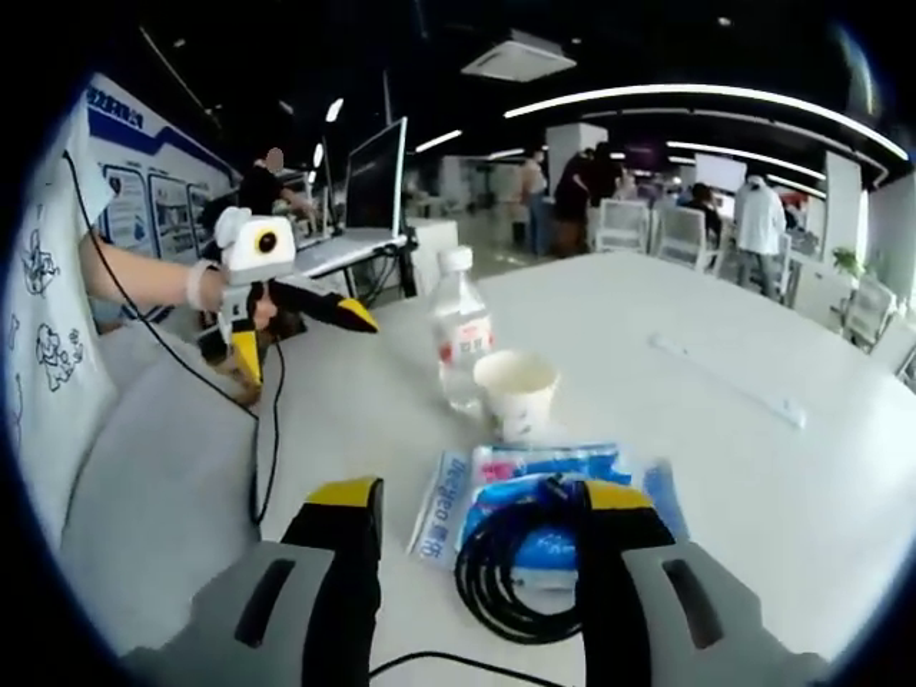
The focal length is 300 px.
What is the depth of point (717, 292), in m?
0.614
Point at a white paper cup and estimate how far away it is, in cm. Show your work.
Pixel: (517, 379)
Opposite edges: (516, 351), (516, 441)
Size in pixels = 441 - 351 = 90 px
True size ≈ 8.6 cm
Distance from the camera = focal length * true size / size in pixels = 300 * 8.6 / 90 = 28.7 cm
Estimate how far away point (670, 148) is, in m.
2.481
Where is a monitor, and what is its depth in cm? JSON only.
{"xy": [377, 163], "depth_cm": 54.0}
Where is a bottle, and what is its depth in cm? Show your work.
Pixel: (463, 329)
Opposite edges: (433, 333), (490, 326)
Size in pixels = sqrt((490 - 433)^2 + (333 - 326)^2) = 57 px
True size ≈ 5.6 cm
Distance from the camera = focal length * true size / size in pixels = 300 * 5.6 / 57 = 29.5 cm
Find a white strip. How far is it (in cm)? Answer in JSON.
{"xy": [452, 135], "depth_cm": 392.5}
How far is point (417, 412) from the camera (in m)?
0.344
